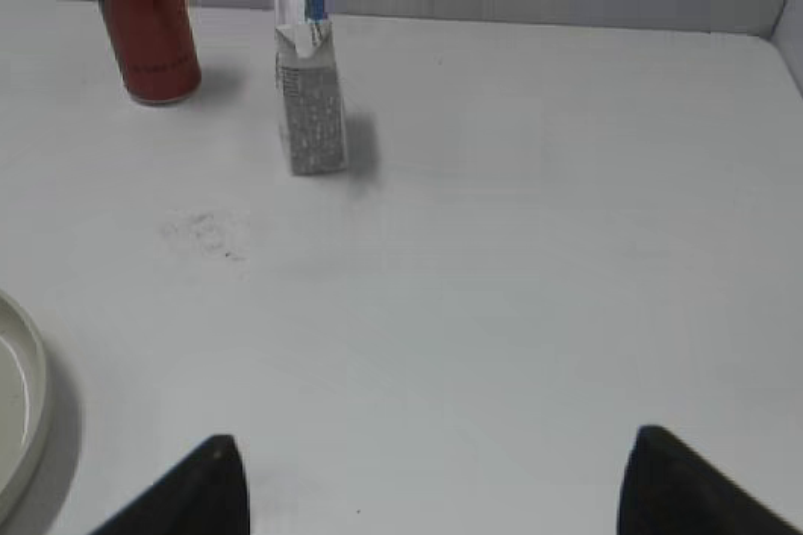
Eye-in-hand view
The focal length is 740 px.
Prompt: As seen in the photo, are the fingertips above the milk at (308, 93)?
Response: No.

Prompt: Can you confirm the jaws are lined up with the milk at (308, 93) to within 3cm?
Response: No.

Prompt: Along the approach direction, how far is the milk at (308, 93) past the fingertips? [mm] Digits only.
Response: 416

